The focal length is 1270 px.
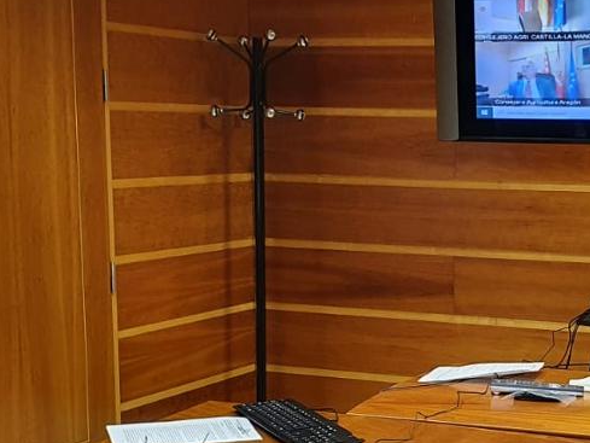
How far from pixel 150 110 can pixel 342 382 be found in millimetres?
1377

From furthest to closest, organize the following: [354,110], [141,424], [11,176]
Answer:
1. [354,110]
2. [11,176]
3. [141,424]

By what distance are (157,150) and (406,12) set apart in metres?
1.10

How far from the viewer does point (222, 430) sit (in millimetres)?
2702

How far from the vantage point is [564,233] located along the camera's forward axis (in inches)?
187

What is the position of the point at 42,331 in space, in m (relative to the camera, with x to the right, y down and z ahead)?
(-0.86, 0.38, 4.45)

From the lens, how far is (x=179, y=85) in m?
4.96

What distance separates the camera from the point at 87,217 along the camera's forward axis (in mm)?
4605

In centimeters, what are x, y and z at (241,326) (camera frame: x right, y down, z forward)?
(-22, 44, 535)

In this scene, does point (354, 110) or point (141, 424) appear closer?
point (141, 424)

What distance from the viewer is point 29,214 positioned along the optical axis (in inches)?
172

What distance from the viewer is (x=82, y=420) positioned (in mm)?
4661

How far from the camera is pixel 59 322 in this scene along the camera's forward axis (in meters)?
4.52

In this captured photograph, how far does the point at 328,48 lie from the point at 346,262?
863 millimetres

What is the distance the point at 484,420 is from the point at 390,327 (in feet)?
7.74

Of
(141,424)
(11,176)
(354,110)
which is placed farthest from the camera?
(354,110)

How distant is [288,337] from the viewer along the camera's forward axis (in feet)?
17.7

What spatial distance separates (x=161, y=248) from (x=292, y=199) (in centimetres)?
68

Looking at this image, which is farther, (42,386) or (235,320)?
(235,320)

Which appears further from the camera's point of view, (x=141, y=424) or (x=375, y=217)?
(x=375, y=217)

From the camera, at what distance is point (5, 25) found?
168 inches

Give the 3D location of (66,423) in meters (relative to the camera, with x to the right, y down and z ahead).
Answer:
(-0.81, 0.72, 4.59)

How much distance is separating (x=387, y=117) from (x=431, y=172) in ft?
0.91
